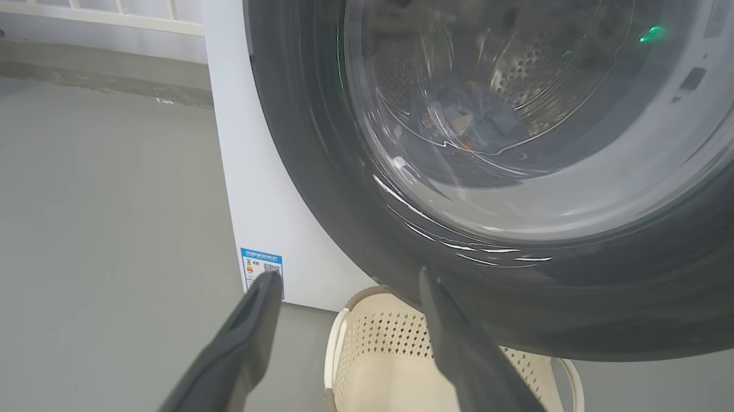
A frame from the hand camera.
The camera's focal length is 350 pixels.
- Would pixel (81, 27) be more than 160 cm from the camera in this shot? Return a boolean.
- False
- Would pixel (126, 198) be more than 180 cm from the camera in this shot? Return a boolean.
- False
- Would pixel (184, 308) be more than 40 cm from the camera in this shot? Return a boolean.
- True
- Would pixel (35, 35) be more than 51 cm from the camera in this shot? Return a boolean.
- True
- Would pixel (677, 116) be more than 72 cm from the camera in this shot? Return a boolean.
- False
